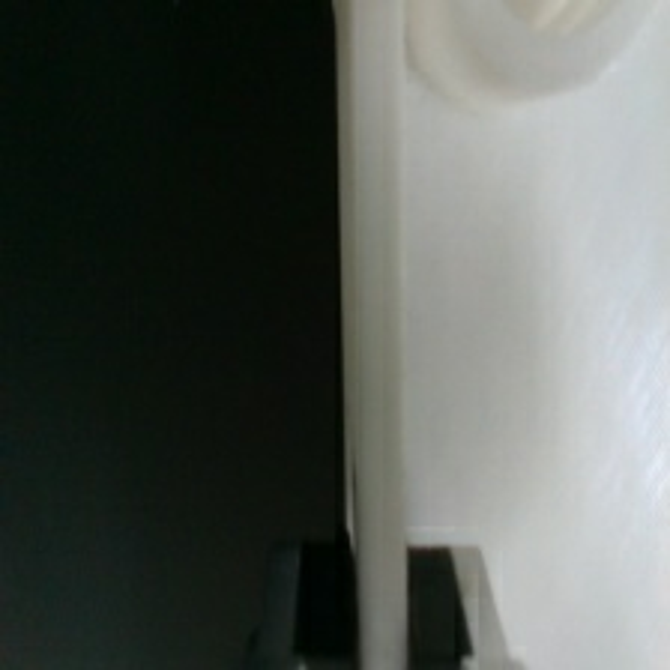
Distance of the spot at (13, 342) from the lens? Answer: Close to 131 mm.
